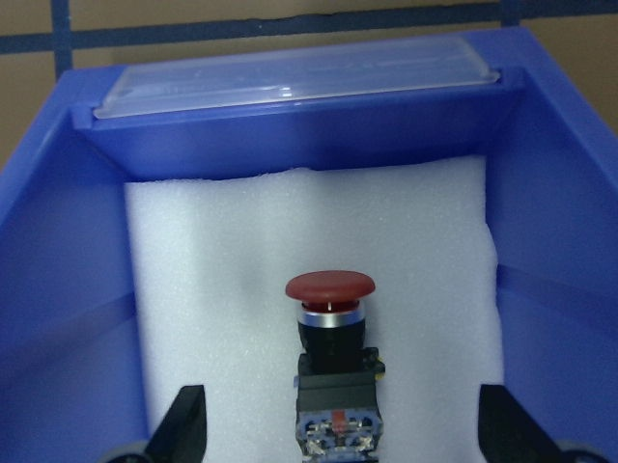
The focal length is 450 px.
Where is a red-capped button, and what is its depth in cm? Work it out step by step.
Position in the image: (329, 286)
Edge pixels: (286, 288), (373, 285)
Size in the image = √((373 - 286)² + (288 - 285)²) = 87 px
True size ≈ 4.0 cm
Depth = focal length · true size / size in the image = 450 · 4.0 / 87 = 20.7 cm
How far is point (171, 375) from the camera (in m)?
0.226
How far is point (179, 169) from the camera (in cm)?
21.2
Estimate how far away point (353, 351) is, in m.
0.198
